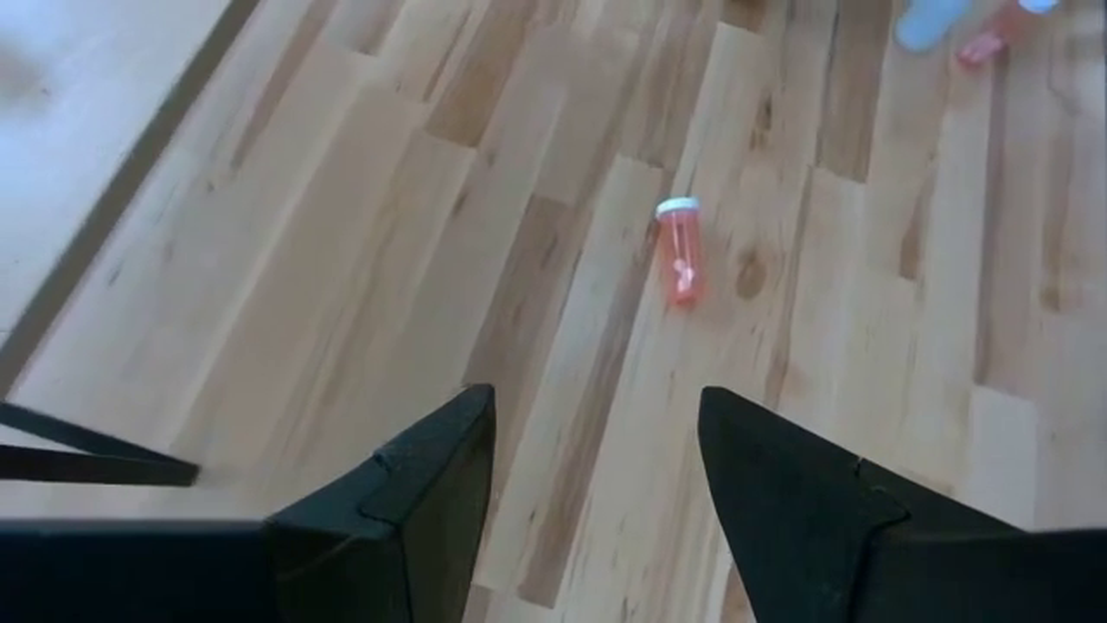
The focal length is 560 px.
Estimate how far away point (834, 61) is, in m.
0.423
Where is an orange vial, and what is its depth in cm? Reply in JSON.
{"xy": [678, 213], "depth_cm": 34.7}
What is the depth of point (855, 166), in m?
0.395
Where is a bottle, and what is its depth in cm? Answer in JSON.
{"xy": [990, 35], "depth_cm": 42.5}
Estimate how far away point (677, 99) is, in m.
0.397
